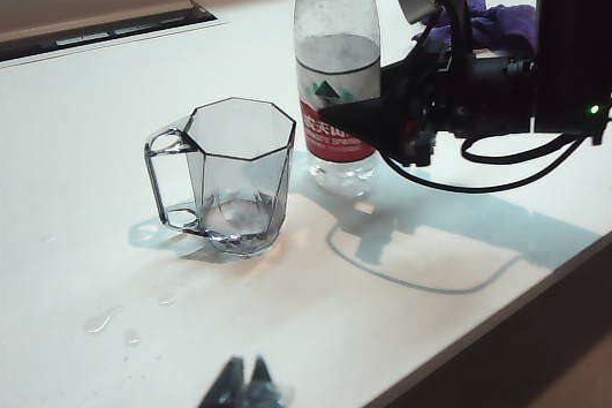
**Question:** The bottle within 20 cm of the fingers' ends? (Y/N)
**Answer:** N

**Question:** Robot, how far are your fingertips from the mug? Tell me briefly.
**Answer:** The distance from the fingertips to the mug is 25.8 cm.

